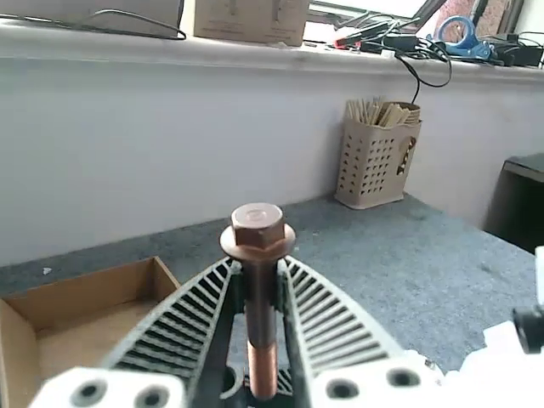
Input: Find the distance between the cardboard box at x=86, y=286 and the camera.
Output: 38.5cm
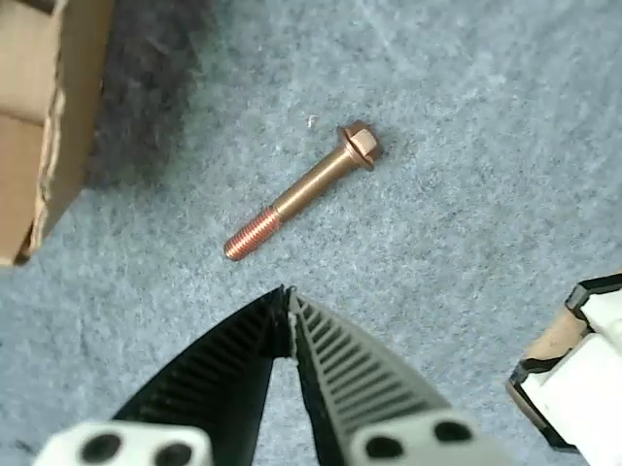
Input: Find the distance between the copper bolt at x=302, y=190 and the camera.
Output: 17.0cm
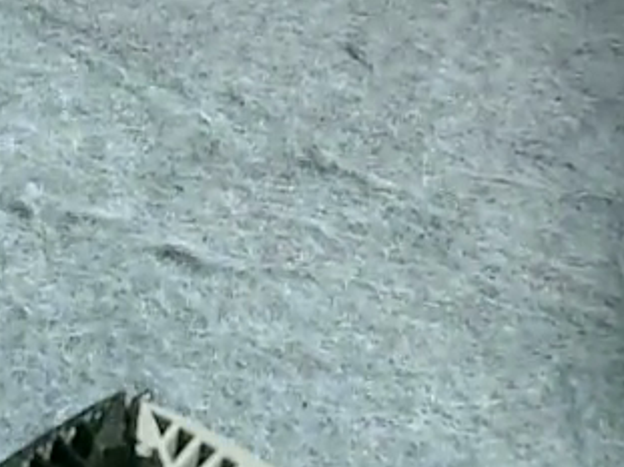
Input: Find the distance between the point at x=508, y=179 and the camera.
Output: 22.4cm
